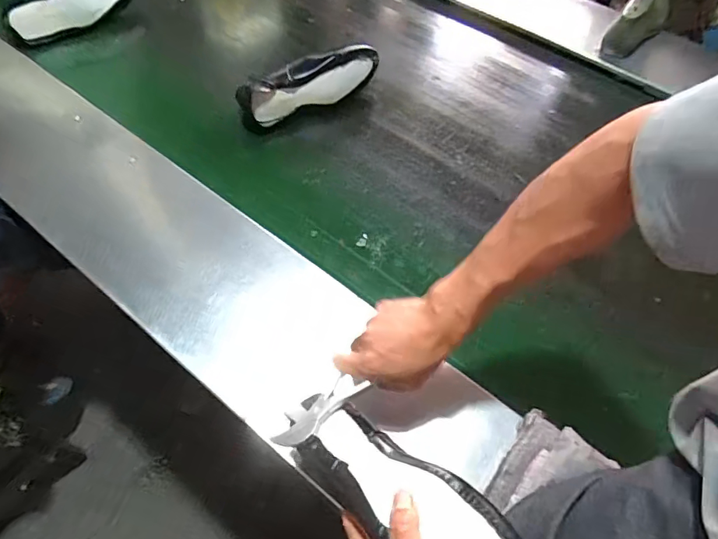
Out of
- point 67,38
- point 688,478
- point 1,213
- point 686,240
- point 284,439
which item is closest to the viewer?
point 686,240

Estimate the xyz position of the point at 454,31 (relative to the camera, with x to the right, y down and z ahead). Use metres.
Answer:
(0.212, -0.525, 1.032)

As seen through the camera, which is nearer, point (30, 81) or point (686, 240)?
point (686, 240)

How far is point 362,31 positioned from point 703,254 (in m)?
0.939

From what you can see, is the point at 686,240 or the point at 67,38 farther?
the point at 67,38

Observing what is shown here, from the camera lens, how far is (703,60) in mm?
1011

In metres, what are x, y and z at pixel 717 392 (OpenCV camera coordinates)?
(0.274, 0.094, 0.357)

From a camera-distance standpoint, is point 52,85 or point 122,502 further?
point 122,502

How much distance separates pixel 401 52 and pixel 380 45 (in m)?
0.052

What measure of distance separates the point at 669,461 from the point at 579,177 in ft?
0.790

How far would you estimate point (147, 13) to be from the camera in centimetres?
110.8

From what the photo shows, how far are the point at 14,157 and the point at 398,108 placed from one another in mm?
709

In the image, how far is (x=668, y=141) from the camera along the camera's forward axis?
31.4cm

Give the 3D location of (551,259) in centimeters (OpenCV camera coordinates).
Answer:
(17.2, -0.9, 41.8)

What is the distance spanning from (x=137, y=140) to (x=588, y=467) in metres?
0.817

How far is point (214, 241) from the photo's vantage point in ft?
2.291

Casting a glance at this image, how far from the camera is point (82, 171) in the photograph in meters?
0.785

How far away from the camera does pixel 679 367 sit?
24.21 inches

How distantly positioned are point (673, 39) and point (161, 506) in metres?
1.672

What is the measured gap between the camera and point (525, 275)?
429 mm

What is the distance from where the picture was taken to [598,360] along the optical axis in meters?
0.652

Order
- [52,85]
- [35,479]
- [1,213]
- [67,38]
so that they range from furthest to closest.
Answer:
[35,479] > [67,38] > [52,85] > [1,213]

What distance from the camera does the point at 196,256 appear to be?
68.6 cm
